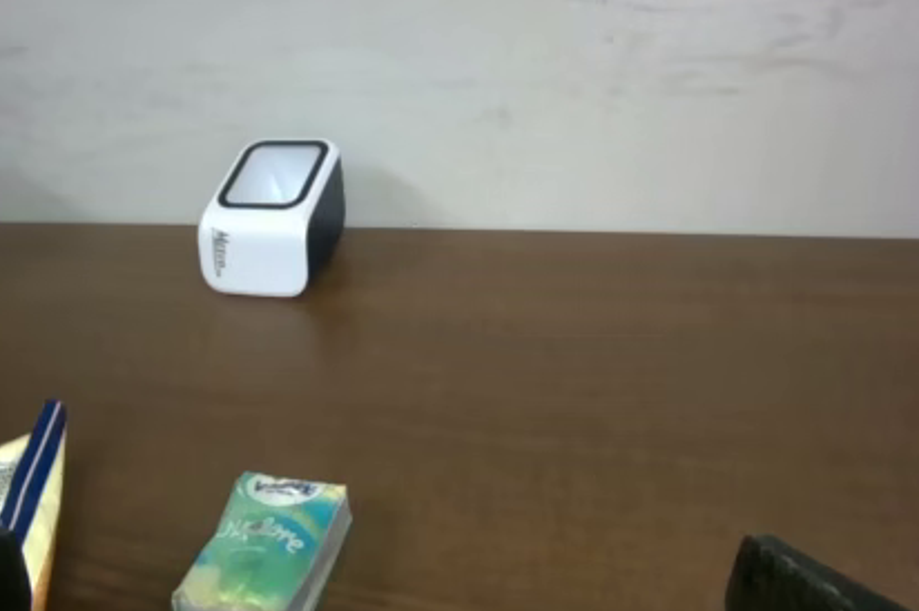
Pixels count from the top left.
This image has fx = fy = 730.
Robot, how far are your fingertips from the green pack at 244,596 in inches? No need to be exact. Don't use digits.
eight inches
